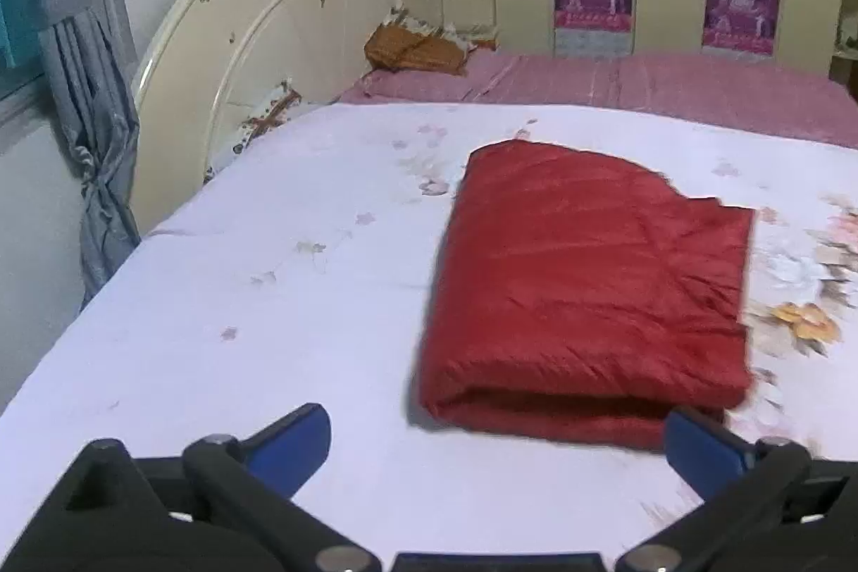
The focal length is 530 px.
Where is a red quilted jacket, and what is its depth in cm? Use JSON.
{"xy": [594, 287], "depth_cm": 35.6}
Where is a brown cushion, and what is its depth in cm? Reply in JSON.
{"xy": [418, 51], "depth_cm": 173.9}
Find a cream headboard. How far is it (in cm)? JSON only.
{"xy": [252, 41], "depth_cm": 107.6}
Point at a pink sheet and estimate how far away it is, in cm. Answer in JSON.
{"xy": [654, 90], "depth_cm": 160.4}
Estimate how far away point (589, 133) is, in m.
0.719
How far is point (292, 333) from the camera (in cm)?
42.4
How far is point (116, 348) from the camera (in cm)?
39.9
